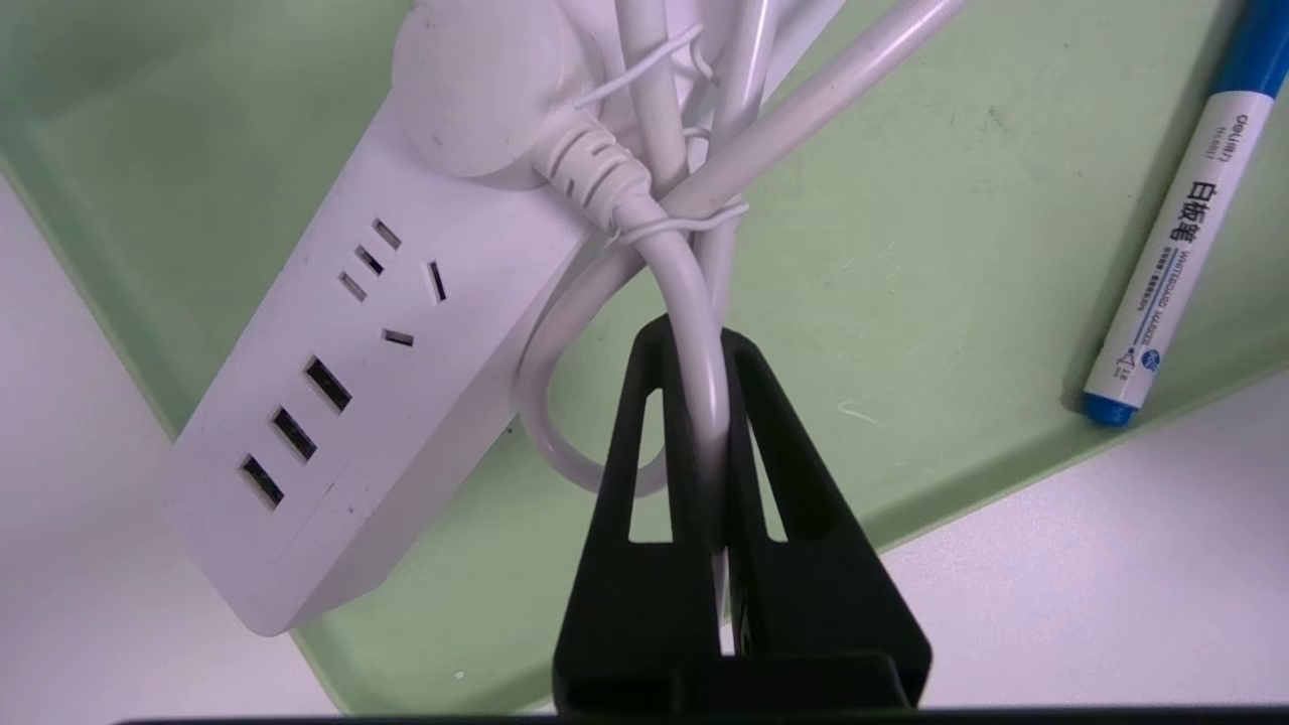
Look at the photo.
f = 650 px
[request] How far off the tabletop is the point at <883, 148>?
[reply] Its height is 0.000 meters.
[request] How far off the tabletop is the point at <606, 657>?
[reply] Its height is 0.147 meters.
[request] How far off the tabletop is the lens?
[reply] The camera is at 0.207 meters.
